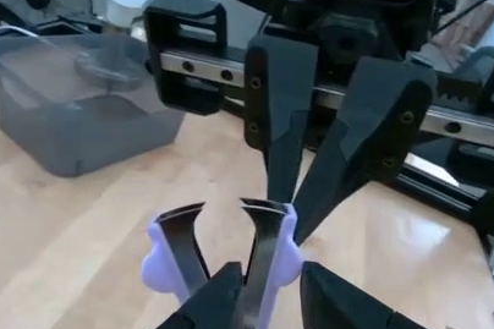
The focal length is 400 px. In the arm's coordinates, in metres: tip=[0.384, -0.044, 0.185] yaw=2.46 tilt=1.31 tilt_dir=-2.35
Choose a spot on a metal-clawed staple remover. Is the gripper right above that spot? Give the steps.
Metal-clawed staple remover: pixel (174, 263)
Spot straight below the gripper: (263, 285)
Error right in the picture ≈ -0.024 m
Error up in the picture ≈ 0.007 m
Picture right, in the arm's axes = (cos(yaw), sin(yaw)) = (cos(2.46), sin(2.46)) = (-0.777, 0.630)
Picture up, in the arm's axes = (-sin(yaw), cos(yaw)) = (-0.630, -0.777)
Move = error right · picture right + error up · picture up = -0.024 · (-0.777, 0.630) + 0.007 · (-0.630, -0.777) = (0.014, -0.021) m
New position = tip + move = (0.384, -0.044) + (0.014, -0.021) = (0.398, -0.065) m
Distance to move = √(0.014² + (-0.021)²) = 0.025 m
Lined up (within 0.02 m)? 0.025 ≥ 0.02, so no
